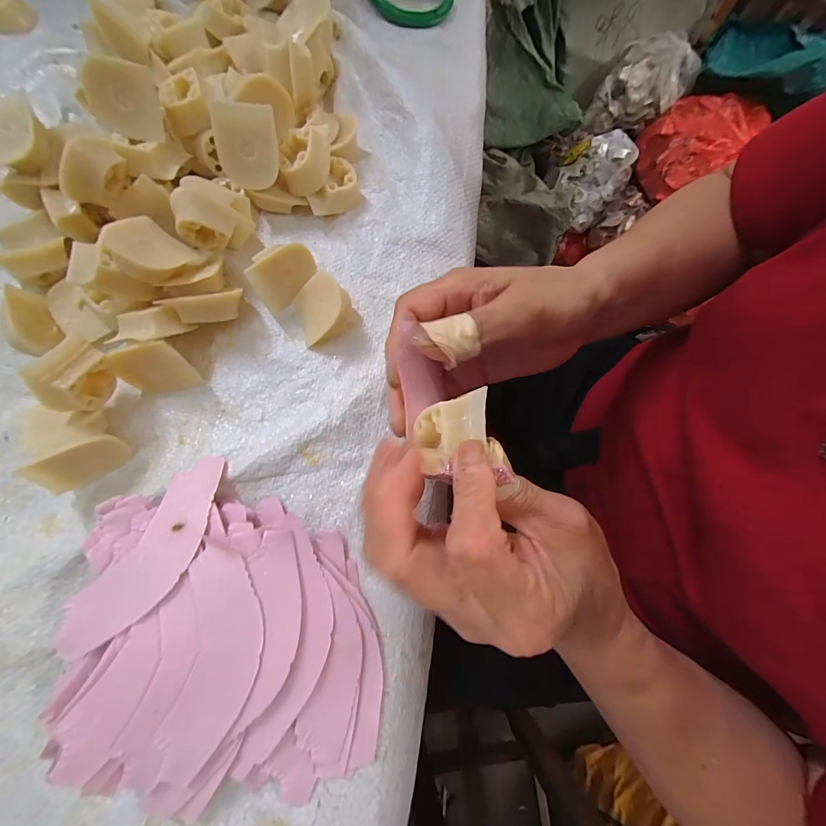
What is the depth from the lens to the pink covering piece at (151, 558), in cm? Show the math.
Edges: (225, 465), (62, 656)
Physical span parallel to the image plane ≈ 13.6 cm
Span in pixels = √((225 − 62)² + (656 − 465)²) = 251 px
Focal length ≈ 360 px
Distance = focal length × physical span ÷ span in pixels = 360 × 13.6 ÷ 251 = 19.5 cm
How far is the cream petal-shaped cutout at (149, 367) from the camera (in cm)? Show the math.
Edges: (106, 355), (203, 382)
Physical span parallel to the image plane ≈ 6.3 cm
Span in pixels = √((203 − 106)² + (382 − 355)²) = 101 px
Distance = focal length × physical span ÷ span in pixels = 360 × 6.3 ÷ 101 = 22.5 cm
